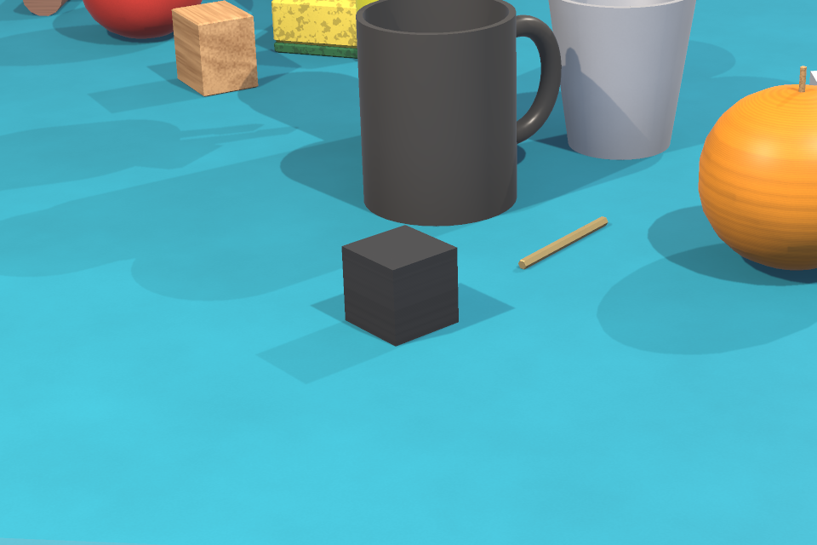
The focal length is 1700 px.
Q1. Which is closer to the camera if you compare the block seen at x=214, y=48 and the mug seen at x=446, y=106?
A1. the mug

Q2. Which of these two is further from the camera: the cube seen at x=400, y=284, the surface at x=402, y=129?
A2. the surface at x=402, y=129

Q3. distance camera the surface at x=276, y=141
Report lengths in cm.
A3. 86.5 cm

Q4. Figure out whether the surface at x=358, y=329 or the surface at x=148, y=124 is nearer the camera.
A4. the surface at x=358, y=329

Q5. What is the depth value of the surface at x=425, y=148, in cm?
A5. 74.0 cm

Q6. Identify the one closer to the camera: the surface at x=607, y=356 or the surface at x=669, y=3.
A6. the surface at x=607, y=356

